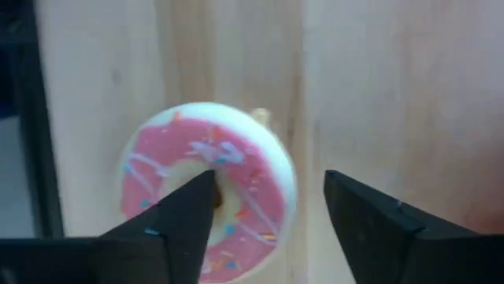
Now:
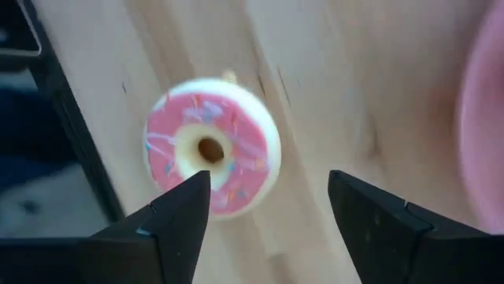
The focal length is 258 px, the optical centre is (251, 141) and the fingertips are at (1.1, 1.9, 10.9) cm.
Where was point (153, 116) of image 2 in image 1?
[148, 133]
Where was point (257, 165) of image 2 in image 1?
[263, 236]
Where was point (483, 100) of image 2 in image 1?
out of view
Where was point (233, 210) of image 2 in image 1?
[216, 281]
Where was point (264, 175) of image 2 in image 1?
[268, 250]
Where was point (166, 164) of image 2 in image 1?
[145, 198]
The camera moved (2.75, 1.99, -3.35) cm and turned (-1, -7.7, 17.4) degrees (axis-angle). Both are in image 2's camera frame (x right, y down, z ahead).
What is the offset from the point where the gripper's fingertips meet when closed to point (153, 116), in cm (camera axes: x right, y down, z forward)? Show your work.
Match in image 1: (148, 133)
Lens distortion: small
With the camera's turn undone = (148, 133) rotated by (1, 7.7, -17.4) degrees = (187, 154)
Disparity in y = 154 - 116 = 38 px
Pixels from centre = 154 - 141 = 13 px
Depth = (focal length * move down - pixels from centre * move ahead) / disparity = (258 * 1.99 - 13 * (-3.35)) / 38 = (513.42 - (-43.55)) / 38 = 556.97 / 38 = 14.7 cm
Right of the camera = (x - centre x) * depth / focal length = (153 - 251) * 14.7 / 258 = -5.6 cm
Down from the camera = (y - centre y) * depth / focal length = (116 - 141) * 14.7 / 258 = -1.4 cm
From the fingertips = (right, down, depth) - fingertips = (-5.6, -1.4, 14.7) - (1.1, 1.9, 10.9) = (-6.7, -3.3, 3.8) cm
Between the fingers? no
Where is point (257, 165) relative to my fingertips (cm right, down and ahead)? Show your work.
Match in image 1: (263, 236)
Lens distortion: small
With the camera's turn undone = (263, 236) rotated by (1, 7.7, -17.4) degrees = (325, 220)
Disparity in x = 325 - 257 = 68 px
Pixels from centre = 325 - 251 = 74 px
Depth = (focal length * move right - pixels from centre * move ahead) / disparity = (258 * 2.75 - 74 * (-3.35)) / 68 = (709.5 - (-247.9)) / 68 = 957.4 / 68 = 14.1 cm
Right of the camera = (x - centre x) * depth / focal length = (257 - 251) * 14.1 / 258 = 0.3 cm
Down from the camera = (y - centre y) * depth / focal length = (165 - 141) * 14.1 / 258 = 1.3 cm
From the fingertips = (right, down, depth) - fingertips = (0.3, 1.3, 14.1) - (1.1, 1.9, 10.9) = (-0.8, -0.6, 3.2) cm
Between the fingers? no
